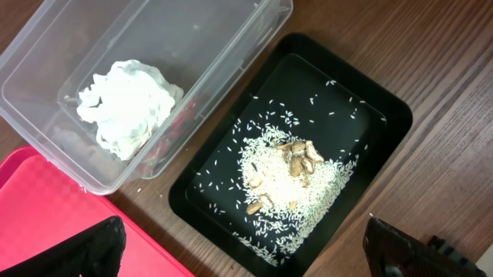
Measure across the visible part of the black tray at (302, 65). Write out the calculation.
Real size ≈ 27.2 cm
Edges: (223, 250), (356, 71)
Size in the image = sqrt((356 - 223)^2 + (250 - 71)^2) = 223 px
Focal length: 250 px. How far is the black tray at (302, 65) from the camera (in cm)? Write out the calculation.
Distance from the camera = focal length * real size / size in the image = 250 * 27.2 / 223 = 30.5 cm
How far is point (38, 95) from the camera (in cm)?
31.4
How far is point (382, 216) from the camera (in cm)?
32.3
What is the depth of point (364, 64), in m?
0.335
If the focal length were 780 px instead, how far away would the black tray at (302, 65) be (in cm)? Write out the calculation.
Distance from the camera = focal length * real size / size in the image = 780 * 27.2 / 223 = 95.1 cm
